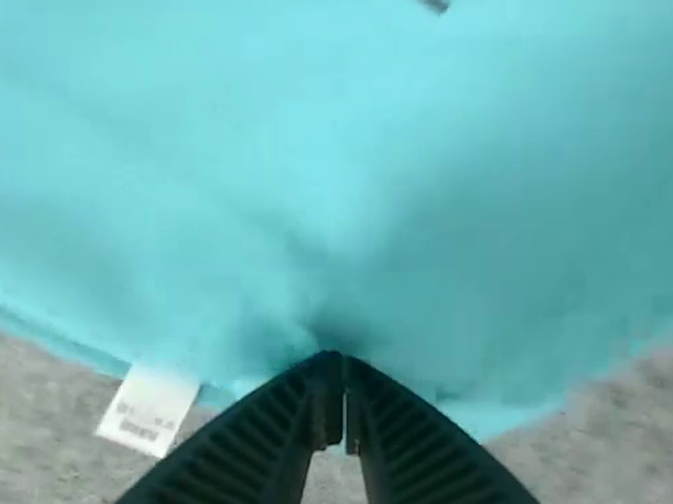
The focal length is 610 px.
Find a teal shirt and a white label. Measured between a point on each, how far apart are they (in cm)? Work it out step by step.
Teal shirt: pixel (479, 166), depth: about 12.3 cm
White label: pixel (146, 408), depth: about 16.9 cm
Difference in the image plane: about 10.4 cm
Depth difference = 16.9 - 12.3 = 4.6 cm
Total distance = sqrt(difference in the image plane^2 + depth difference^2) = sqrt(10.4^2 + 4.6^2) = 11.4 cm
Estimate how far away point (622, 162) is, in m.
0.125
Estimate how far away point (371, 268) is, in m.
0.136
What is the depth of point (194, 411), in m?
0.166
